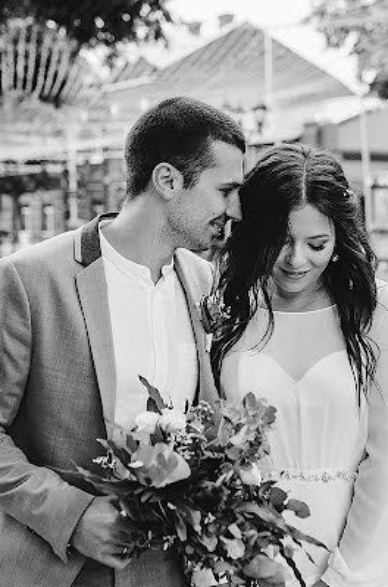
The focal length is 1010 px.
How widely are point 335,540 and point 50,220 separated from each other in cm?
4717

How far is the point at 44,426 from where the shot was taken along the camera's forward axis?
214cm

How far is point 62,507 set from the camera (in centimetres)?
199

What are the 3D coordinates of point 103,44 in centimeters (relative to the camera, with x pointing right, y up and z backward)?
(-171, 471, -1916)

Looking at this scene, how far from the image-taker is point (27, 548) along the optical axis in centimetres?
209

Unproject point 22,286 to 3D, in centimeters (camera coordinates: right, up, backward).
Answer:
(-36, 1, -212)

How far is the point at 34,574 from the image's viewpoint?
209cm

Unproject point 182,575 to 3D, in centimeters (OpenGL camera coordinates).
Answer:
(-3, -65, -229)

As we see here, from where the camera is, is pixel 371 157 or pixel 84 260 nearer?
pixel 84 260

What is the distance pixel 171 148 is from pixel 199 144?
6cm

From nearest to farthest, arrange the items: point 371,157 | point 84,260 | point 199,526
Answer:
point 199,526, point 84,260, point 371,157

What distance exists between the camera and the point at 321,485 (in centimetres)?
241

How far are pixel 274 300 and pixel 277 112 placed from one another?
97.6 feet

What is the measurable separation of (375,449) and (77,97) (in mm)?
31731

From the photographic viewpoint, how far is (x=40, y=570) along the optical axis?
2.09 meters

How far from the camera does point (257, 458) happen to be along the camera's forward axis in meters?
1.98

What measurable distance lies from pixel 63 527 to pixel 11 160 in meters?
42.2

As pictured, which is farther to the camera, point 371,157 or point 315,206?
point 371,157

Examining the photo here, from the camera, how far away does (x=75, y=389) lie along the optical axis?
6.98ft

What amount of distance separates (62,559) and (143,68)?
31387mm

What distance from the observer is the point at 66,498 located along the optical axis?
200 cm

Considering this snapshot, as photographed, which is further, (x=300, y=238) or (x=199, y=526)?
(x=300, y=238)

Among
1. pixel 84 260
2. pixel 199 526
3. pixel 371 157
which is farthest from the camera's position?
pixel 371 157
